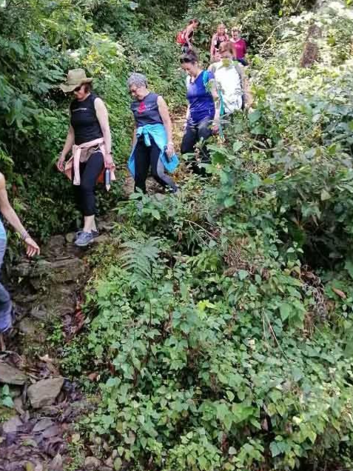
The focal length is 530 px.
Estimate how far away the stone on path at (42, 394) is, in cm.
444.9
